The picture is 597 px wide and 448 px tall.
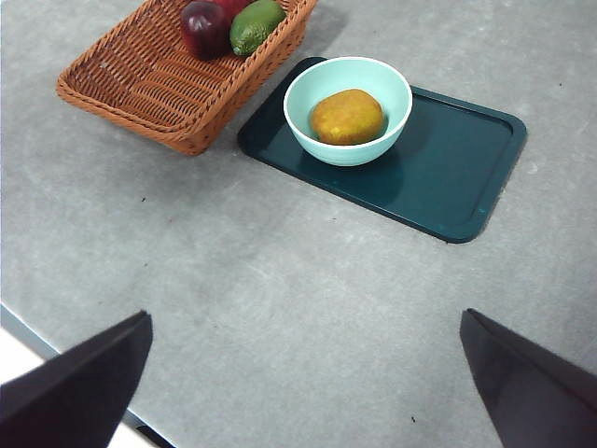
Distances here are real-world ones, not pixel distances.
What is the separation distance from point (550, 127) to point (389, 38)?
0.22 meters

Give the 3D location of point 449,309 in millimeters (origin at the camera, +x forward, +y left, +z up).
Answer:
(340, -115, -70)

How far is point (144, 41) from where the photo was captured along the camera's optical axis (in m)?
0.51

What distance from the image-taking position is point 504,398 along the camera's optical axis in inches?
3.93

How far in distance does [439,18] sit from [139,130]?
0.39 meters

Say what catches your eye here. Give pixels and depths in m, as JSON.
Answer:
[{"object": "dark red-purple fruit", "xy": [205, 26], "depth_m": 0.476}, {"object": "green fruit", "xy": [256, 26], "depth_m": 0.472}, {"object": "bowl", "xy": [305, 92], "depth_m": 0.430}, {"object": "tray", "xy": [449, 177], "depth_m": 0.403}]

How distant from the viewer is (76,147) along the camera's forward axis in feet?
1.57

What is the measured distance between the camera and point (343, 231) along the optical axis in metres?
0.39

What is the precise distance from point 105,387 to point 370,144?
312 mm

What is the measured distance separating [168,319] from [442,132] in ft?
1.05

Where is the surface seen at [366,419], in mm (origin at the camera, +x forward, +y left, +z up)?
(306, -43, -142)

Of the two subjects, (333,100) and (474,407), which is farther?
(333,100)

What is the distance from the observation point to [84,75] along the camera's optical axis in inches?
18.40

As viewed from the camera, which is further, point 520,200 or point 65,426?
point 520,200

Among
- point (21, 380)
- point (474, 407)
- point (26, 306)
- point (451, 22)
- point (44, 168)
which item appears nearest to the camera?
point (21, 380)

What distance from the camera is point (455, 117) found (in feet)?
1.45

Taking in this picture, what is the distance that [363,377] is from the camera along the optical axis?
1.051 feet

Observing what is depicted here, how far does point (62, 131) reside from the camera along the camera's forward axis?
49.4 centimetres
